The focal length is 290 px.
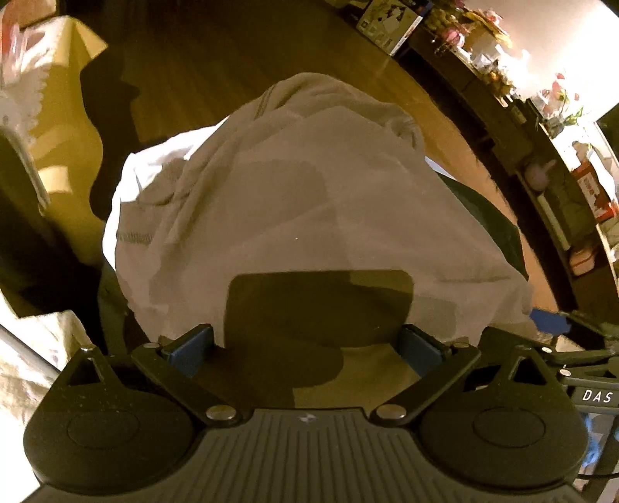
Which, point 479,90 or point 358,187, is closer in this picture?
point 358,187

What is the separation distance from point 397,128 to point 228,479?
9.72 inches

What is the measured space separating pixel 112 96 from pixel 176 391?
1178 mm

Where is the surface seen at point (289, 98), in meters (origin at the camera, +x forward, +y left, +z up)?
(0.230, 0.015, 0.143)

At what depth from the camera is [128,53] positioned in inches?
34.12

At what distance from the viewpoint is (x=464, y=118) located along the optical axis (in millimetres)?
1380

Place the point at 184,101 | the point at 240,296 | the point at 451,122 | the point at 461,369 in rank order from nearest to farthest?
the point at 461,369 < the point at 240,296 < the point at 184,101 < the point at 451,122

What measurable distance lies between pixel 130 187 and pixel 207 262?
0.118m

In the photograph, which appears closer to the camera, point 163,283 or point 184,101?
point 163,283

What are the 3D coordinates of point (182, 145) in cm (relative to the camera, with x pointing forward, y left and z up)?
(24.1, 11.6, 10.8)

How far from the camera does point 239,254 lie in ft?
0.545

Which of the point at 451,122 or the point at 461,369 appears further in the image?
the point at 451,122

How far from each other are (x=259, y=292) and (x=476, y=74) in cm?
155.9

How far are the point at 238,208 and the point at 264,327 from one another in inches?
3.16

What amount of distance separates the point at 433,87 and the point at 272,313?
1.832 meters

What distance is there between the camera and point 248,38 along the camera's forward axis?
1.145 metres

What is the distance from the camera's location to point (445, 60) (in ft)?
3.677

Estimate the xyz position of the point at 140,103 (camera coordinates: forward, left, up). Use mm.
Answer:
(817, 601, 567)

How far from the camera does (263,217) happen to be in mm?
176

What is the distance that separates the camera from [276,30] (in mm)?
1239

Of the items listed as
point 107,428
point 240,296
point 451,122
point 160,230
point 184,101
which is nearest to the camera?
point 107,428

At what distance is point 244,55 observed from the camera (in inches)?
42.56

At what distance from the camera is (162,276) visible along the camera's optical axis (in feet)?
0.621
